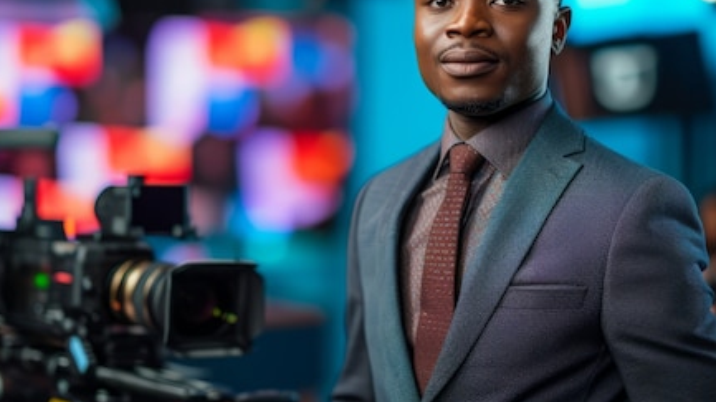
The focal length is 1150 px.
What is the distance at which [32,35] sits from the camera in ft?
26.5

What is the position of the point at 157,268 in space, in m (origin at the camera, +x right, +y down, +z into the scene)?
(-0.32, 0.11, 1.82)

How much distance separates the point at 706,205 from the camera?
17.5ft

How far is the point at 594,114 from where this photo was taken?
17.6 ft

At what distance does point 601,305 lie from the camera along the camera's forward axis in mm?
1212

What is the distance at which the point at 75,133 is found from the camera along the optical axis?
26.6 feet

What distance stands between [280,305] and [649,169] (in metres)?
5.89

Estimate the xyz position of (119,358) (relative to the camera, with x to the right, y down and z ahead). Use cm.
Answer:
(-42, 28, 201)

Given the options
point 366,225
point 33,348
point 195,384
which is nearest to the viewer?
point 366,225

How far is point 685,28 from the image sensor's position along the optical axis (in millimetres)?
5201

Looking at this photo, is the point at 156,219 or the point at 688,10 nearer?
the point at 156,219

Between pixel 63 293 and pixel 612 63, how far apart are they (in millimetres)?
3685

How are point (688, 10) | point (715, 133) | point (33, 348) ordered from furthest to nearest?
1. point (715, 133)
2. point (688, 10)
3. point (33, 348)

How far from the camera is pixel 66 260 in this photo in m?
2.00

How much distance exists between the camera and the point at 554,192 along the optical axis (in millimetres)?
1267

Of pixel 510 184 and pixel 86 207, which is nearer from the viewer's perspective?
pixel 510 184

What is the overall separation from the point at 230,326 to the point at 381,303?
22.2 inches

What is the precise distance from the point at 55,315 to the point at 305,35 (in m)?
6.46

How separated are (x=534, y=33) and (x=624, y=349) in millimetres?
350

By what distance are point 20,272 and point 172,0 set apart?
6168mm

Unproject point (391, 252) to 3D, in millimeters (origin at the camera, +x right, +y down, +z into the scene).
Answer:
(39, 61, 1371)

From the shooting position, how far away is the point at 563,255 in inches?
48.4

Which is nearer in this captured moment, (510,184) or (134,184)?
(510,184)
